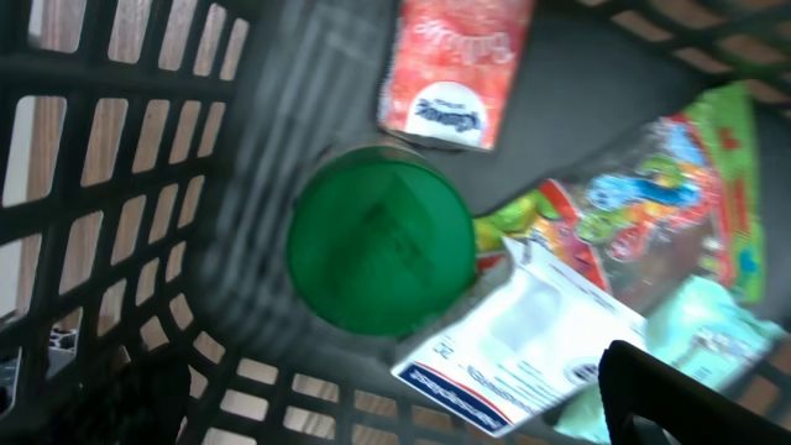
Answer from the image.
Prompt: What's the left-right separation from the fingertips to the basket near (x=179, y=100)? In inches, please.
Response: 3.0 to the left

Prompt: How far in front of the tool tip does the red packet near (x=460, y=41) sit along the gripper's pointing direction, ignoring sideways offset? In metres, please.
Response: 0.116

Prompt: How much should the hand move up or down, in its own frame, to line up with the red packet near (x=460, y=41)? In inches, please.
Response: 2.6 up

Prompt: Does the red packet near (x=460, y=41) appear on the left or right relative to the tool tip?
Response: right

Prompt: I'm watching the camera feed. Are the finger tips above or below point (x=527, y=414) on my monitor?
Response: above

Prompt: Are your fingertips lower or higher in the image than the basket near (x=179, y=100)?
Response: lower

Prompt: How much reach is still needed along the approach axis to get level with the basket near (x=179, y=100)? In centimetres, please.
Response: 7.3

